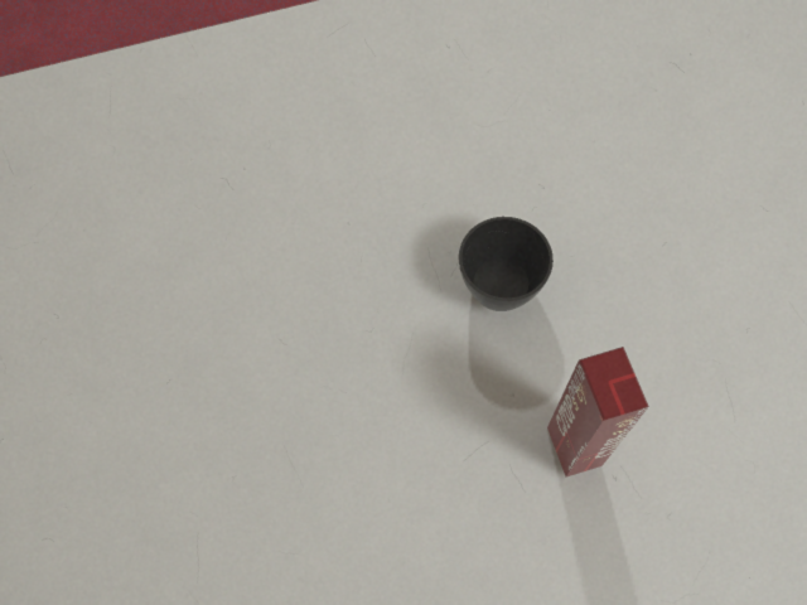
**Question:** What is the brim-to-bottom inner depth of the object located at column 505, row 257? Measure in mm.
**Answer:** 29 millimeters.

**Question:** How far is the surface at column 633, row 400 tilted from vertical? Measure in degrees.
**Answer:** 90°.

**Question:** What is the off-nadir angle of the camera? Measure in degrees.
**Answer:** 23°.

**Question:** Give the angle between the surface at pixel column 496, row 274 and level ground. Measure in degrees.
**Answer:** 0°.

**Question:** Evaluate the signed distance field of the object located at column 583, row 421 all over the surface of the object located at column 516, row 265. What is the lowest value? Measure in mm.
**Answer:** 55 millimeters.

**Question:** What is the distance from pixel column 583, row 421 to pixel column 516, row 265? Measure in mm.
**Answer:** 122 millimeters.

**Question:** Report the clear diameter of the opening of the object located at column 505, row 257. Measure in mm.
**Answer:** 42 millimeters.

